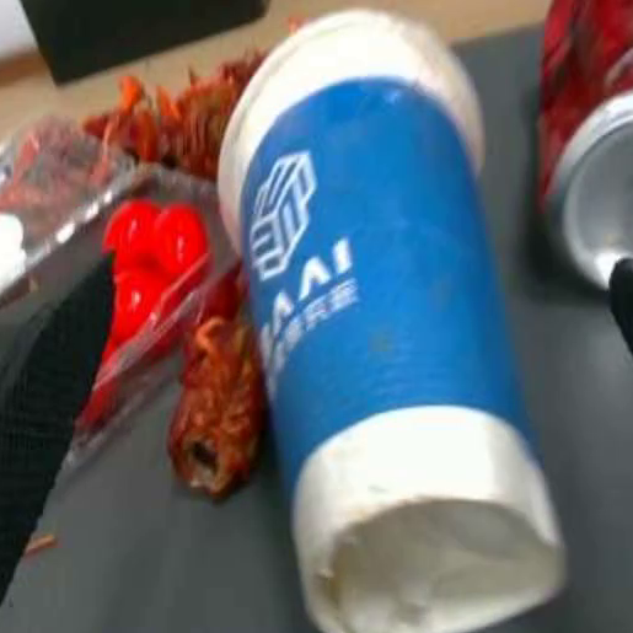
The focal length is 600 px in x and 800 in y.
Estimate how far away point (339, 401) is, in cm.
12.7
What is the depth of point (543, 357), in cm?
19.9
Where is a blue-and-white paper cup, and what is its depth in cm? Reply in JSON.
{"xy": [425, 530], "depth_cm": 13.2}
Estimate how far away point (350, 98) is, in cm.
17.0
